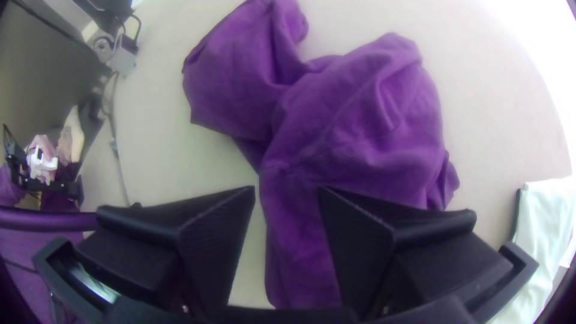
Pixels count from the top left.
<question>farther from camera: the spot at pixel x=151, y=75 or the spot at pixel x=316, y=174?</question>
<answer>The spot at pixel x=151, y=75.</answer>
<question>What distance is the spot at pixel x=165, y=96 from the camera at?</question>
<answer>About 282 millimeters.</answer>
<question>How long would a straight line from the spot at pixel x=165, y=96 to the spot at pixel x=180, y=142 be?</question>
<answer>About 90 millimeters.</answer>
